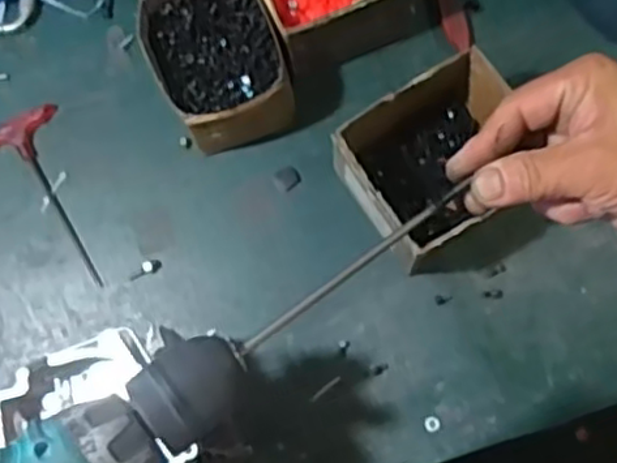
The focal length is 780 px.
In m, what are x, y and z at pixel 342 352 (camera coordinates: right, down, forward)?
(0.032, 0.112, 0.724)

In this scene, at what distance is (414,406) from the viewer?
2.322 feet

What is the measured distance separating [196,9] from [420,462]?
466 millimetres

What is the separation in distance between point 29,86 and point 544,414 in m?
0.59

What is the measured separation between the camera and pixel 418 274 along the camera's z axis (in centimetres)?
72.7

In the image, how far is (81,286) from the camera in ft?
2.48

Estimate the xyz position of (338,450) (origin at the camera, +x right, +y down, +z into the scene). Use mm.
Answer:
(27, 195, 699)

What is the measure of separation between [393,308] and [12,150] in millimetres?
401

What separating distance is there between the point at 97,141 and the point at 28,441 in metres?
0.50

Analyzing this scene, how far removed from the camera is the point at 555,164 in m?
0.37

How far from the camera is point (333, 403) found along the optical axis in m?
0.71

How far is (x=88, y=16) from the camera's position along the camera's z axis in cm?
81.8

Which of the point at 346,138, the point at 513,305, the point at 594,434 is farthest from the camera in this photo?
the point at 594,434

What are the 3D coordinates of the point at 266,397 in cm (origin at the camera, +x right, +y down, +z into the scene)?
(-3.7, 15.0, 71.6)

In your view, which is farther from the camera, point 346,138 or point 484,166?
point 346,138

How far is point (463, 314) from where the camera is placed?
2.365 ft

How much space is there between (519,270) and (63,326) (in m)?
0.43

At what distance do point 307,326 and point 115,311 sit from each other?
18.0 cm

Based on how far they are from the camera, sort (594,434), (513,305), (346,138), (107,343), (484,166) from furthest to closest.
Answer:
(594,434)
(513,305)
(346,138)
(107,343)
(484,166)

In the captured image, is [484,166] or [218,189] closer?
[484,166]

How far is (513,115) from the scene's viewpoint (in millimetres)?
390

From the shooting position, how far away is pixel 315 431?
0.71 m

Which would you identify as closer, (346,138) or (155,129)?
(346,138)
